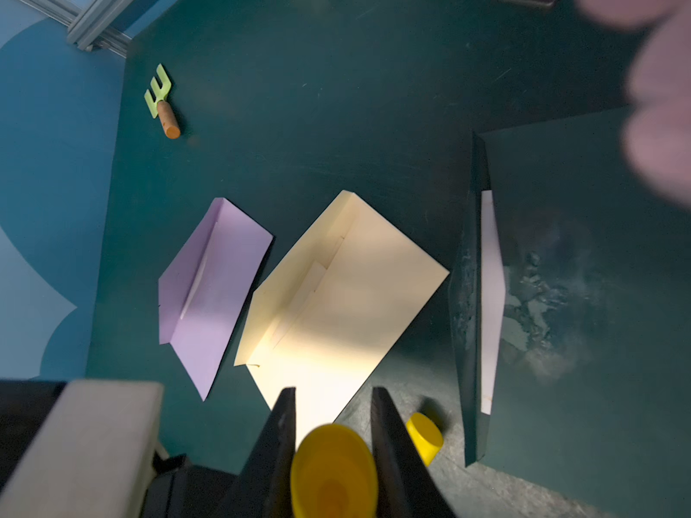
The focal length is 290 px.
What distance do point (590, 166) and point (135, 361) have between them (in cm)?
61.4

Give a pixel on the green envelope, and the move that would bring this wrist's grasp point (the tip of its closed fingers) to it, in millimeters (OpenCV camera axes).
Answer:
(584, 291), offset (152, -27, 99)

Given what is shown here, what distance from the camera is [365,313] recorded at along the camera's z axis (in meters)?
0.267

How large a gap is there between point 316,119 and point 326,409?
0.277 meters

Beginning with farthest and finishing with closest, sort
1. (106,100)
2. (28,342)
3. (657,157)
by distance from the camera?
1. (106,100)
2. (28,342)
3. (657,157)

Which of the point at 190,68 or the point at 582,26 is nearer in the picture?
the point at 582,26

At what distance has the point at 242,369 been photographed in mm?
340

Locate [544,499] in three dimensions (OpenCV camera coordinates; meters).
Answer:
(0.124, 0.140, 0.201)

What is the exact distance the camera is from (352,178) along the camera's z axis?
284 millimetres

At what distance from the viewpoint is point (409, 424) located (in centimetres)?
22.4

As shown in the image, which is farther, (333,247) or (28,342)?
(28,342)

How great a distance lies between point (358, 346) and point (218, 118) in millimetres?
358

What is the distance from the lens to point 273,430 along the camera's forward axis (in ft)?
0.272

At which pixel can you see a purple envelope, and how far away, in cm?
(210, 291), 37.9 cm

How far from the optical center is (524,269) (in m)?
0.212

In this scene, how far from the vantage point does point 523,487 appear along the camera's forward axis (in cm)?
20.6

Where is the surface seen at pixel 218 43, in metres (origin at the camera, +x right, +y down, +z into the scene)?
(-0.196, -0.310, 0.416)

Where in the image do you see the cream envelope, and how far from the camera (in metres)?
(340, 306), 0.279 metres

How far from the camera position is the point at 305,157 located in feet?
1.034

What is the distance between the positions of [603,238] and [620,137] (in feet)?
0.197
